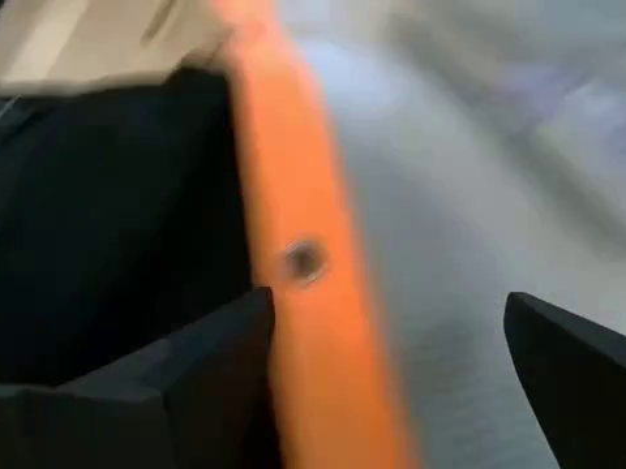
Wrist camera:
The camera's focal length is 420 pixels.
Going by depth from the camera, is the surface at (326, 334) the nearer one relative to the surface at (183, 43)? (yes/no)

yes

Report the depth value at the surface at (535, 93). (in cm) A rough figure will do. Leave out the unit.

18

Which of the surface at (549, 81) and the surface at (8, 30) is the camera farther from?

surface at (8, 30)

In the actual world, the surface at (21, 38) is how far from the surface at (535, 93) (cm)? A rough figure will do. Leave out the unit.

28

